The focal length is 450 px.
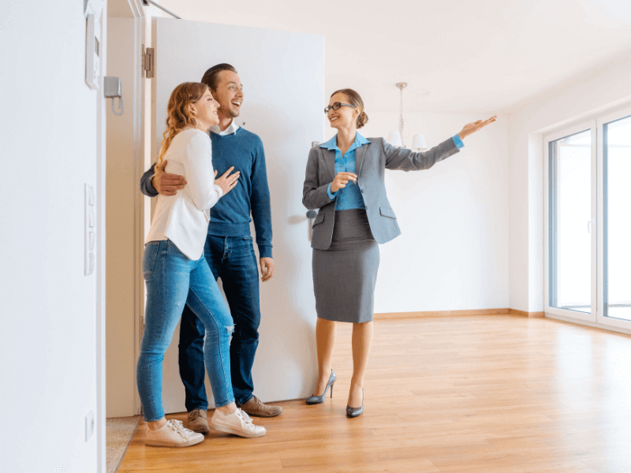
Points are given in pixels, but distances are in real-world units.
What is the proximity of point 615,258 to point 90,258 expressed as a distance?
4.76 meters

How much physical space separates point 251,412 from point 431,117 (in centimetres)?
444

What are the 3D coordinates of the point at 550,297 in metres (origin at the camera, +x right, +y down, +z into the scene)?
(2.72, 0.71, 5.20)

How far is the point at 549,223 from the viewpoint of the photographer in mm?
5199

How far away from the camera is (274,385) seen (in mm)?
2135

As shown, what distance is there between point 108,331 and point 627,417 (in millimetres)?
2279

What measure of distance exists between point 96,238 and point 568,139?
523 cm

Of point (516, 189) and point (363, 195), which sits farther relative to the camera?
point (516, 189)

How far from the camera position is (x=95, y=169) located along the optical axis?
105 centimetres

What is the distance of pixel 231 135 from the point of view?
1.93m

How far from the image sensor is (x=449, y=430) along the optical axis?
179 centimetres

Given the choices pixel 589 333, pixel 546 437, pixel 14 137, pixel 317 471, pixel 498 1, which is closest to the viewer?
pixel 14 137

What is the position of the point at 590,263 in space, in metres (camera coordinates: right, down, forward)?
(2.81, 0.28, 4.59)

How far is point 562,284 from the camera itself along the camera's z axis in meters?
5.10

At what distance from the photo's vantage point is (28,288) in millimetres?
683

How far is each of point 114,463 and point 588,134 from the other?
505 centimetres

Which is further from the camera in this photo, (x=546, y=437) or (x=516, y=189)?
(x=516, y=189)

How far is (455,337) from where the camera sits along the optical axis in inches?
154

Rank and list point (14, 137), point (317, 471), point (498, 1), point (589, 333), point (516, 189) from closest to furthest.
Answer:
point (14, 137) < point (317, 471) < point (498, 1) < point (589, 333) < point (516, 189)

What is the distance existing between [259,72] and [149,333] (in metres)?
1.29

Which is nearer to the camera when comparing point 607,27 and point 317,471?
point 317,471

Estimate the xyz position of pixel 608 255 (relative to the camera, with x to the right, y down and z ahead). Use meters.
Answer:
(2.87, 0.18, 4.40)

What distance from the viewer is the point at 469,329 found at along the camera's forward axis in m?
4.32
